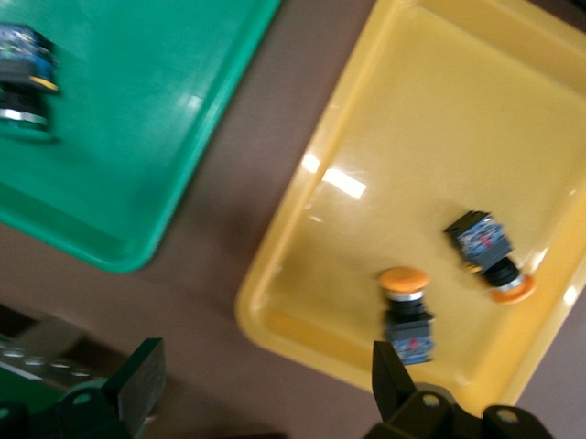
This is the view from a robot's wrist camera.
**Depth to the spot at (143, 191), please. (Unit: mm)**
294

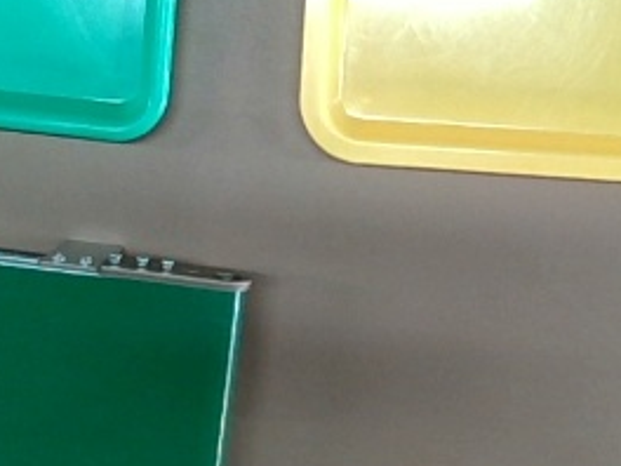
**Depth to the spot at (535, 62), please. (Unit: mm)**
545

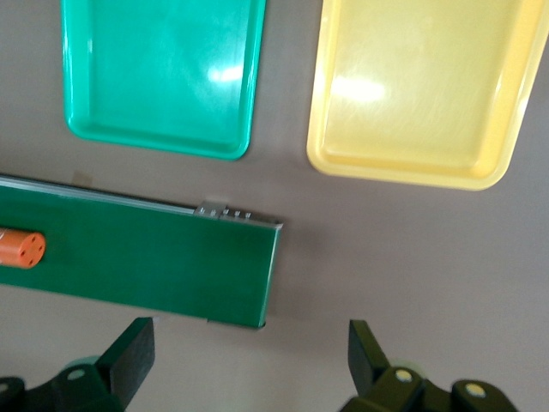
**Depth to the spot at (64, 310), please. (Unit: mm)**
559

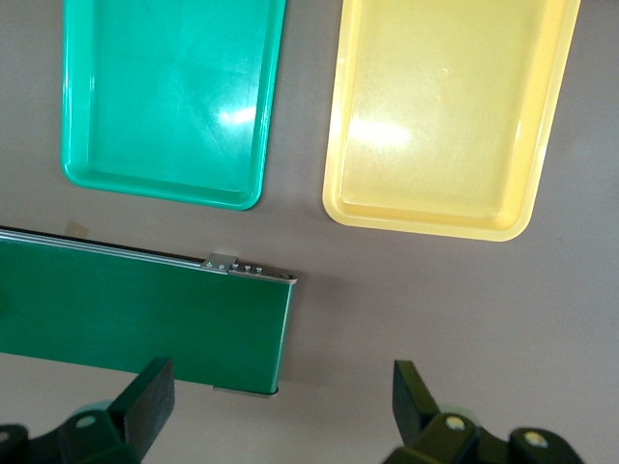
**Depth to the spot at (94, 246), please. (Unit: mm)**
457

